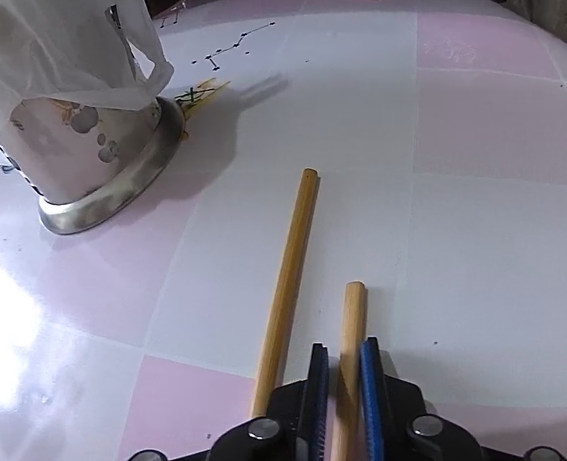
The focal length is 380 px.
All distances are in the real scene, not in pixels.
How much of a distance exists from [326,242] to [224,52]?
21.2 centimetres

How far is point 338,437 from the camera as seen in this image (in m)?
0.110

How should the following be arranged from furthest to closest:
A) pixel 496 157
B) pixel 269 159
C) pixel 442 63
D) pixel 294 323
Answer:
pixel 442 63
pixel 269 159
pixel 496 157
pixel 294 323

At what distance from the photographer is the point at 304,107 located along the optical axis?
0.706ft

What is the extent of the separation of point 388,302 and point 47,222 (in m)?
0.211

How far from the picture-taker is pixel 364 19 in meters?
0.273

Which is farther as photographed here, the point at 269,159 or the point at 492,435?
the point at 269,159

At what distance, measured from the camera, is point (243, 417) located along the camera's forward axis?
0.403 ft

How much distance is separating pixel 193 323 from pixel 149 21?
0.162 metres

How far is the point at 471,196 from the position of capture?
15.2cm

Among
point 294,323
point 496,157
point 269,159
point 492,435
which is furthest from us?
point 269,159

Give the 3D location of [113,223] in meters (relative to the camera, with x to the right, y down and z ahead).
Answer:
(-0.096, -0.005, 0.200)

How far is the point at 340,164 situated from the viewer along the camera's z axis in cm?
18.1

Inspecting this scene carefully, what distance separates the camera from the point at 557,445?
87mm

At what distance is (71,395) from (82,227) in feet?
0.317

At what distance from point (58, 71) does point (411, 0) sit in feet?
0.952

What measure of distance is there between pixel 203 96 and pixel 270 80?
0.047 metres

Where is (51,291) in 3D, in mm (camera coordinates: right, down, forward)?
(-131, 30, 184)

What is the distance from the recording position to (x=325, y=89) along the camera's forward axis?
222 mm

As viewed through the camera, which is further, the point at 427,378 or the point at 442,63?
the point at 442,63

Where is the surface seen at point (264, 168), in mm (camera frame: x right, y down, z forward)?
(-10, -31, 192)

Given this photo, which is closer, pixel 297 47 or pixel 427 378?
pixel 427 378

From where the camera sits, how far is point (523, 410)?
0.098m
